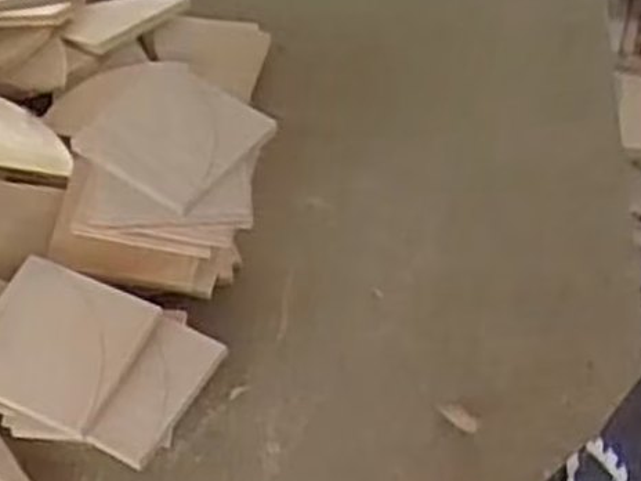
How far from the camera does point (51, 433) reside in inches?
25.52

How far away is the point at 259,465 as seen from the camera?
26.63 inches

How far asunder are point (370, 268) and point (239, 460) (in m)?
0.18

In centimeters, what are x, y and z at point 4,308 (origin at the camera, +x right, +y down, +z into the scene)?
(-20.5, 4.4, 67.8)

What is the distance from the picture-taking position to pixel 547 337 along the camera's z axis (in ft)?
2.42

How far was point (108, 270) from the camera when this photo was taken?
0.71m

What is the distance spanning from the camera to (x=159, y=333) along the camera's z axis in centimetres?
67.6

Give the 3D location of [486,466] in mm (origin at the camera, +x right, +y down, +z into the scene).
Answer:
(104, 143, 673)

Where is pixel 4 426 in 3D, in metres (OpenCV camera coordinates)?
(-0.204, 0.120, 0.668)

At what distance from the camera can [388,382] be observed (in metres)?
0.72

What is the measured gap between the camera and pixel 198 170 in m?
0.71

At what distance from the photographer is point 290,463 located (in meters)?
0.68

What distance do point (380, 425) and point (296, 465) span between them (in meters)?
0.06

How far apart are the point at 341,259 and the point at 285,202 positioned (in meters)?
0.07

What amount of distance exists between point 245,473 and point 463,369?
0.16m

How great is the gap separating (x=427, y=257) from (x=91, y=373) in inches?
10.43

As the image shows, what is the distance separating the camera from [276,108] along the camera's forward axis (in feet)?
2.86
